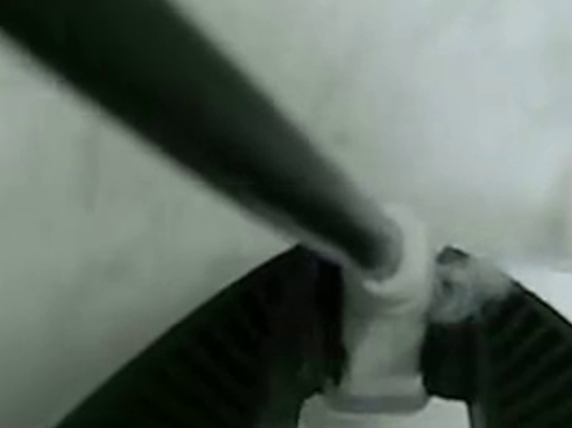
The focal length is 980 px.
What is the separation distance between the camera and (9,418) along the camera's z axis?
0.17m

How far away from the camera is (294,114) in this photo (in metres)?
0.17

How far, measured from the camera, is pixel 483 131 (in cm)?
16.6

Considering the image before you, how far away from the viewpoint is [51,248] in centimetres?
17.7

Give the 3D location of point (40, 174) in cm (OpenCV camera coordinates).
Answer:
(-4.2, -0.7, 18.0)

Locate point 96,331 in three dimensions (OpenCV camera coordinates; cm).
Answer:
(-3.1, 1.9, 17.3)

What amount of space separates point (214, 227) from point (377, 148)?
0.102ft

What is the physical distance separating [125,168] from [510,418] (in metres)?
0.10

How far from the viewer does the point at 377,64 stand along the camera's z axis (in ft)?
0.56

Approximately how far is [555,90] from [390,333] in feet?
0.22

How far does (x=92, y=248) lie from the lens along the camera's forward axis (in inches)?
6.92

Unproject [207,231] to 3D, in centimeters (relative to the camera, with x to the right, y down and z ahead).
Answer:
(-1.3, 0.3, 17.2)

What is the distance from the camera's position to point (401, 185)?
0.548 ft

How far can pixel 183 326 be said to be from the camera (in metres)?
0.12

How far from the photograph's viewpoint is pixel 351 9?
17.4cm

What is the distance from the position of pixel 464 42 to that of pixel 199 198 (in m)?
0.05
